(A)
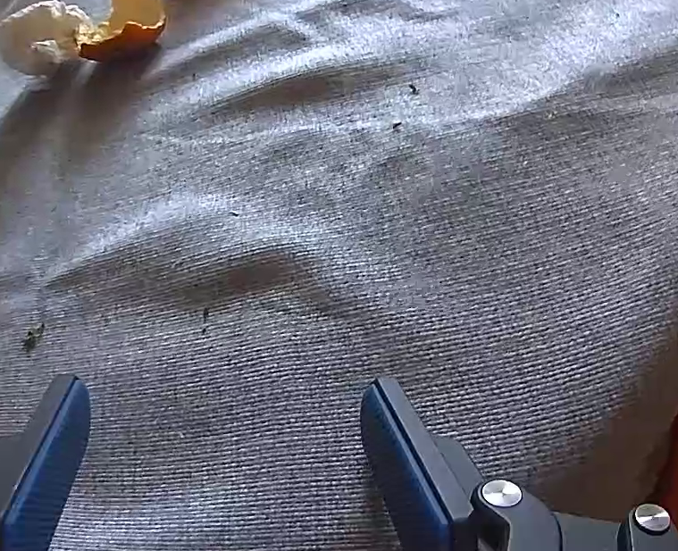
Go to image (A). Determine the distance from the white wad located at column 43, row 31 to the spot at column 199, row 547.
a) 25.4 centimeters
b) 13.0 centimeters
a) 25.4 centimeters
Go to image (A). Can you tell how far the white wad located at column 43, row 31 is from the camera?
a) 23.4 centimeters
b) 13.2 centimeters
a) 23.4 centimeters
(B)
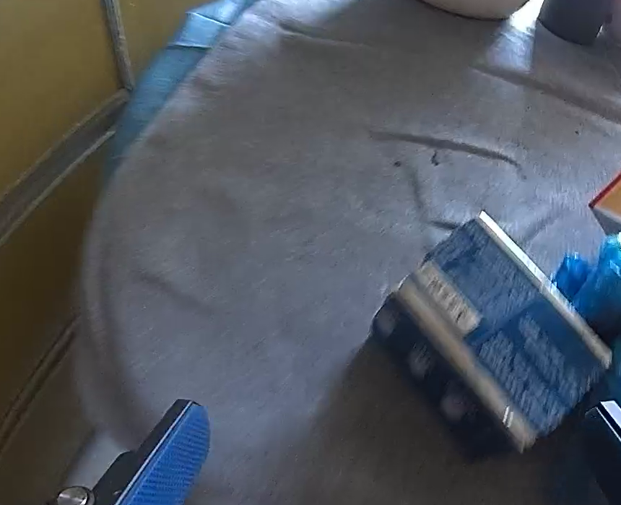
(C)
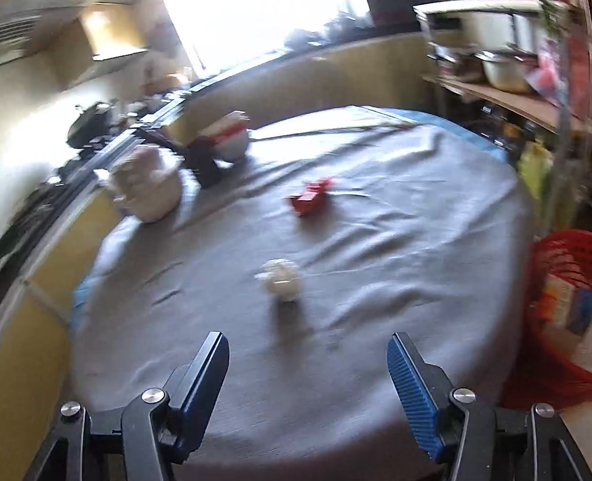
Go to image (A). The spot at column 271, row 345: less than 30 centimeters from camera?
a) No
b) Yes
b) Yes
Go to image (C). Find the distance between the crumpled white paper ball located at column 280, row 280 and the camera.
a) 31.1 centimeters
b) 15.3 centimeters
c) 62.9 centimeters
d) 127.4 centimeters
a) 31.1 centimeters
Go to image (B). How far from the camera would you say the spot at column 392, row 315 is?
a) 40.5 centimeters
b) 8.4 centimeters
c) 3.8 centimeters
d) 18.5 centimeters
d) 18.5 centimeters
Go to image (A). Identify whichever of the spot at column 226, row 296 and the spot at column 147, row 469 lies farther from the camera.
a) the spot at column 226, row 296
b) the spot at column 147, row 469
a) the spot at column 226, row 296
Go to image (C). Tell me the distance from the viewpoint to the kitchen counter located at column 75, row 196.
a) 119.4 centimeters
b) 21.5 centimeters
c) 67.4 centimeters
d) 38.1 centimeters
c) 67.4 centimeters
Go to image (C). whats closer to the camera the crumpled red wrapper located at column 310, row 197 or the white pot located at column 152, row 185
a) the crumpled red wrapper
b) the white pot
a) the crumpled red wrapper
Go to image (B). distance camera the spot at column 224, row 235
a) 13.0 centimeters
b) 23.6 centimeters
b) 23.6 centimeters
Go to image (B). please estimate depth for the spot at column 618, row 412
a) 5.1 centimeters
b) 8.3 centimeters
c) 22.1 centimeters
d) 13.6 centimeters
b) 8.3 centimeters
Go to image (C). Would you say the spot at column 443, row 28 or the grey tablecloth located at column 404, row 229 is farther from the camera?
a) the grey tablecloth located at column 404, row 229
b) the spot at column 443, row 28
b) the spot at column 443, row 28
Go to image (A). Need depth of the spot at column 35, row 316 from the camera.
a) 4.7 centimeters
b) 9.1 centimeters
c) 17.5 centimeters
c) 17.5 centimeters
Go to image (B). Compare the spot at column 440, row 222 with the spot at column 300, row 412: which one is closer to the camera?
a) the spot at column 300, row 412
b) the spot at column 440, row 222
a) the spot at column 300, row 412
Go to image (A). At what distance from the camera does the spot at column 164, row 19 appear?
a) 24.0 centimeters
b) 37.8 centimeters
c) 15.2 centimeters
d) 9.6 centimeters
a) 24.0 centimeters
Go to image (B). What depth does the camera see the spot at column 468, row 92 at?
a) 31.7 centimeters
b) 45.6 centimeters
a) 31.7 centimeters
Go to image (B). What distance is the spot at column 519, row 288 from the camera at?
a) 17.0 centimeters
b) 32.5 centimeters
a) 17.0 centimeters
